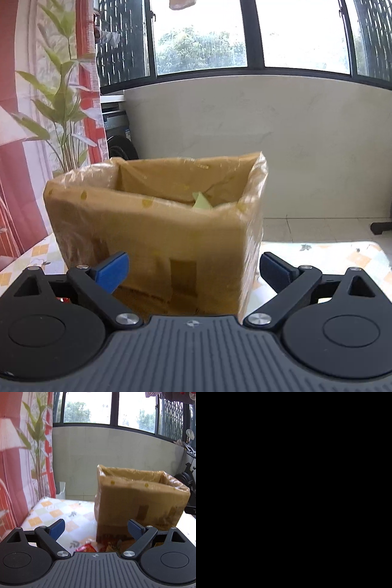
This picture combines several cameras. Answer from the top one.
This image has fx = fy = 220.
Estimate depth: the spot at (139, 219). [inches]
Close to 8 inches.
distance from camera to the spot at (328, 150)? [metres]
The camera is 1.28 metres from the spot at (328, 150).
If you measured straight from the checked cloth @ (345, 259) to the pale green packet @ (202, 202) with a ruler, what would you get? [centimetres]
About 35 centimetres apart.
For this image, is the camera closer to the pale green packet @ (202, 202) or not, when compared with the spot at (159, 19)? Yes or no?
yes
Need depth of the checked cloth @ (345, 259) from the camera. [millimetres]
The checked cloth @ (345, 259) sits about 405 millimetres away.
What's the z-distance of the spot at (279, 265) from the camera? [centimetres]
Looks like 10 centimetres.
